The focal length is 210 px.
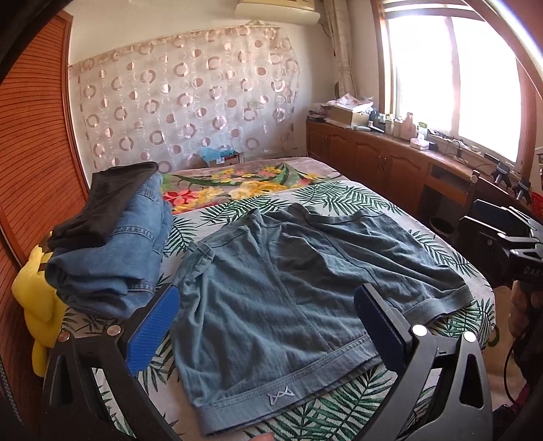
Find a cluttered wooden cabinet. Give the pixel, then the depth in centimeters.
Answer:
[390, 153], 123.1 centimeters

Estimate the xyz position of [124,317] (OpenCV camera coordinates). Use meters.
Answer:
(-0.158, 0.099, 0.179)

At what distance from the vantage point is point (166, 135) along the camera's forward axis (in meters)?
1.68

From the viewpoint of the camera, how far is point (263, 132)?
197.0 centimetres

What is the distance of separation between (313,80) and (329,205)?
2163 mm

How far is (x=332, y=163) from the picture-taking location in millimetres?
1896

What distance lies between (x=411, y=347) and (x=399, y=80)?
2204 mm

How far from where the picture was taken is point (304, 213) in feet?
1.22

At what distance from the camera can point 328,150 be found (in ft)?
6.24

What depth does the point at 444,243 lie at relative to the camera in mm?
291

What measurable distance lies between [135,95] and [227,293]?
2064 mm

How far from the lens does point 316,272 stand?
257mm

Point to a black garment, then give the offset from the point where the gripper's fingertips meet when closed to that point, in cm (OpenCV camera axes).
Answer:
(108, 200), offset (-21.0, -7.2, 8.9)

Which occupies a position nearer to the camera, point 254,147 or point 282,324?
point 282,324

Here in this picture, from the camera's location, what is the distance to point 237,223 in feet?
1.22

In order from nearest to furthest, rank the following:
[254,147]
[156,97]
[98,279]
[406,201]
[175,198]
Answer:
1. [98,279]
2. [175,198]
3. [406,201]
4. [156,97]
5. [254,147]

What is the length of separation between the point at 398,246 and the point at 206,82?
203.3 centimetres

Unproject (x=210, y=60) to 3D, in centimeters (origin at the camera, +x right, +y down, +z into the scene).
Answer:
(-52.5, -156.2, 143.4)

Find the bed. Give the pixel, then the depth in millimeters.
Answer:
(356, 197), 447 millimeters

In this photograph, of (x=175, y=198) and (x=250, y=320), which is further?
(x=175, y=198)
